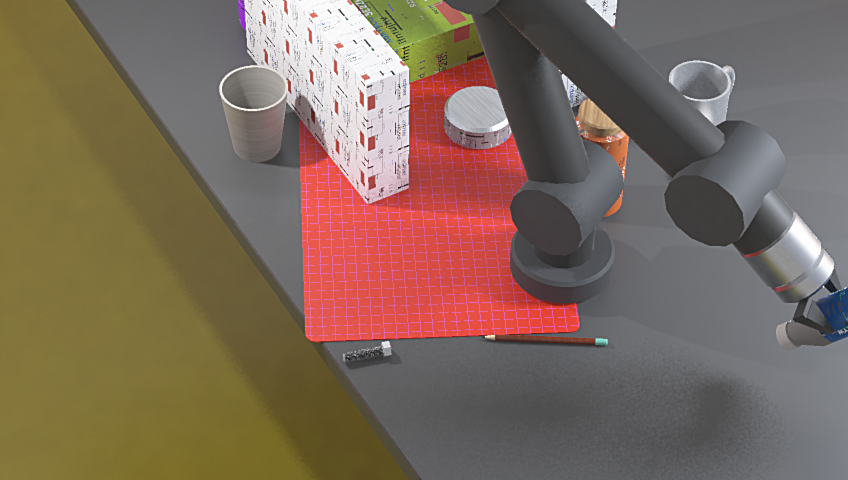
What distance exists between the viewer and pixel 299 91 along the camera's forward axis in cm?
257.7

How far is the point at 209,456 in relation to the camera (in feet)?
10.597

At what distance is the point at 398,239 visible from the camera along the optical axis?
2.467m

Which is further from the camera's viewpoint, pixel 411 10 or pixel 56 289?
pixel 56 289

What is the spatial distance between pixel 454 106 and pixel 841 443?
643mm

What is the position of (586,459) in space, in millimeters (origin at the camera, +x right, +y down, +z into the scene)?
(173, 233, 2242)

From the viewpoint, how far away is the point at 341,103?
2.464 metres

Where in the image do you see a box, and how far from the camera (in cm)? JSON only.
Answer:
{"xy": [339, 86], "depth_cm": 245.0}

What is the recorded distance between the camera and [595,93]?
216.6 centimetres

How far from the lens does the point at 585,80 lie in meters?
2.164

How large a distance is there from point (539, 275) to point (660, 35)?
500 millimetres

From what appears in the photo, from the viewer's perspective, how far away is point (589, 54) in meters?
2.153

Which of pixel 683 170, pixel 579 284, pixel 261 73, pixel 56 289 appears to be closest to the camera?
pixel 683 170

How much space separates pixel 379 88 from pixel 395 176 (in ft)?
0.488

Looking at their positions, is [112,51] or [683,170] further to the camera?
[112,51]

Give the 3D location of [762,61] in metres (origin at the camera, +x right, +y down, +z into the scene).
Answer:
(0.433, -0.228, 2.702)

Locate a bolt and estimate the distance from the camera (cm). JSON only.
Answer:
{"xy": [369, 352], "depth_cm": 233.0}

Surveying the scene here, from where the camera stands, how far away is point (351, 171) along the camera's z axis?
8.252 feet

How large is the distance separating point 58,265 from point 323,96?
113.4 cm
